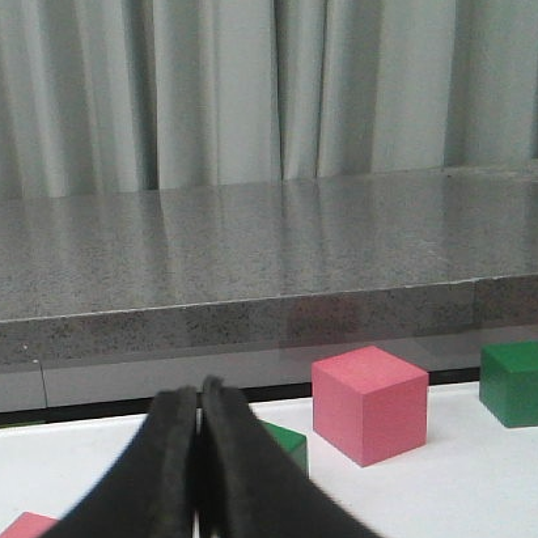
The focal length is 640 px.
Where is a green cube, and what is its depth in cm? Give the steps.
Position in the image: (526, 382)
Edges: (527, 342), (527, 426)
Size in the image = 426 - 342 = 84 px
True size ~ 6.6 cm
Depth = focal length * true size / size in the image = 640 * 6.6 / 84 = 50.3 cm
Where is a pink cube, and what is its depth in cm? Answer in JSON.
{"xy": [369, 405], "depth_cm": 45.0}
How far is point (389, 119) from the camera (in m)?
1.17
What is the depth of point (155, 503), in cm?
7.7
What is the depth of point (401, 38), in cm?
112.8
